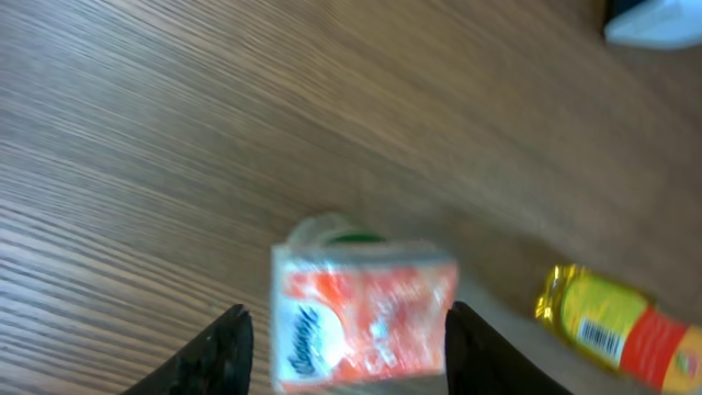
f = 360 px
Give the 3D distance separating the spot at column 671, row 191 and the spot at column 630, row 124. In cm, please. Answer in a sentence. In the real scene, the spot at column 671, row 191 and the spot at column 630, row 124 are separated by 8.4 centimeters, point to point.
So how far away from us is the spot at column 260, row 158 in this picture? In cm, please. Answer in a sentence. Seen from the camera, the spot at column 260, row 158 lies at a depth of 22.8 centimeters.
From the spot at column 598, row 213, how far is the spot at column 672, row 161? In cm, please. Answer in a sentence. The actual distance between the spot at column 598, row 213 and the spot at column 672, row 161 is close to 9.2 centimeters.
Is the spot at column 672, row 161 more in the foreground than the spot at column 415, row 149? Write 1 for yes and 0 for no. 0
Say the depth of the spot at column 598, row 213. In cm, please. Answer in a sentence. The distance from the camera to the spot at column 598, row 213 comes out to 30.7 centimeters.
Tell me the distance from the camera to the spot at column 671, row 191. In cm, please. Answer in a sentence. From the look of it, the spot at column 671, row 191 is 32.6 centimeters from the camera.
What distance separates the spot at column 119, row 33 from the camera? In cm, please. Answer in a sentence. Measured from the camera, the spot at column 119, row 33 is 19.9 centimeters away.
